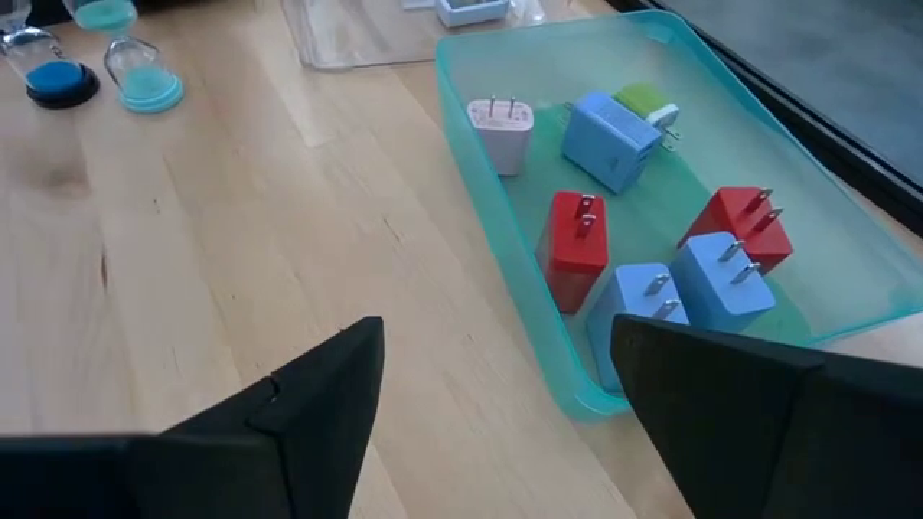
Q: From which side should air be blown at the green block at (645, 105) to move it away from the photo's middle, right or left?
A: Left.
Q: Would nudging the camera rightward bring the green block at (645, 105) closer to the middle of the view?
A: Yes.
